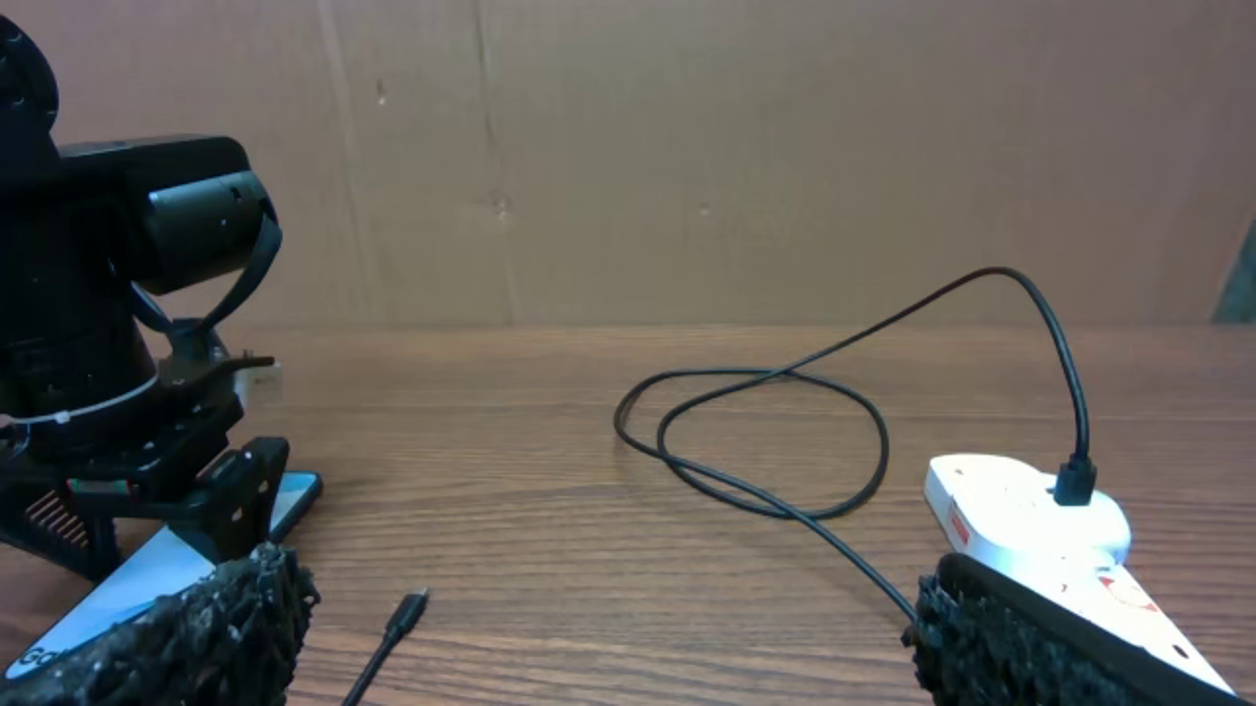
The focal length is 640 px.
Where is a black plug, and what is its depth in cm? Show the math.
Location: (1074, 481)
Edge pixels: (1069, 505), (1081, 457)
Size in the image = √((1081 − 1069)² + (505 − 457)²) = 49 px
Physical size ≈ 2.3 cm
Depth = focal length × physical size ÷ size in the image = 640 × 2.3 ÷ 49 = 30.0 cm
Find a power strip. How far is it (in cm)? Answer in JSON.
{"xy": [1056, 548], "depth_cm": 26.6}
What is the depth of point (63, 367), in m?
0.26
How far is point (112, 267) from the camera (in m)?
0.28
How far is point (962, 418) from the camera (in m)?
0.45
